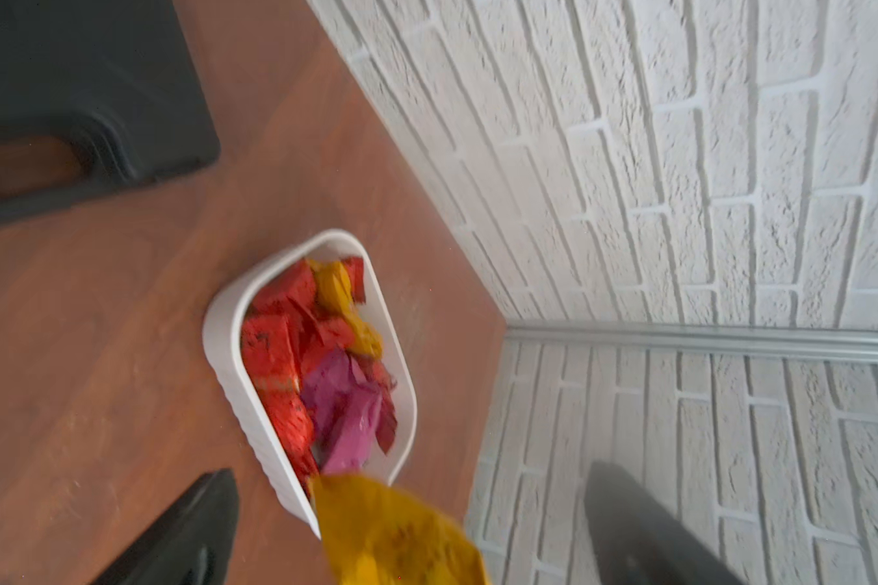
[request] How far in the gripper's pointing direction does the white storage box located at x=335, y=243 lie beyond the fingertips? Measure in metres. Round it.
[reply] 0.31 metres or so.
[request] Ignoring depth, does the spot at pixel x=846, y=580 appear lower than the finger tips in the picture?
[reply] Yes.
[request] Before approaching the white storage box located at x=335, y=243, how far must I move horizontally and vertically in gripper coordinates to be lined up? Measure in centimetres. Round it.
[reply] You'd move 8 centimetres left and 11 centimetres down.
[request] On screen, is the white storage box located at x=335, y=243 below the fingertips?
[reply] No.
